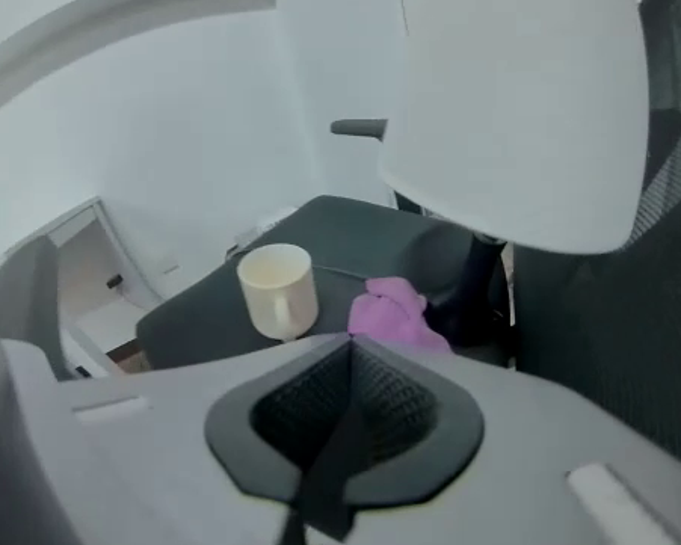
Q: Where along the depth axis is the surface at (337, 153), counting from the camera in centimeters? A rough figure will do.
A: 103
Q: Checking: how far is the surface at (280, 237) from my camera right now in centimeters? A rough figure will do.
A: 45
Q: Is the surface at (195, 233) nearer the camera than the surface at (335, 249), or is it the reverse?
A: surface at (335, 249)
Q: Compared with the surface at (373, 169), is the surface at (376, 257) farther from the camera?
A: No
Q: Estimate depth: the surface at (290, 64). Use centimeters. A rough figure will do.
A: 73
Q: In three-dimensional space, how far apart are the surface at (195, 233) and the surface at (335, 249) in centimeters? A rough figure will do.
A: 83
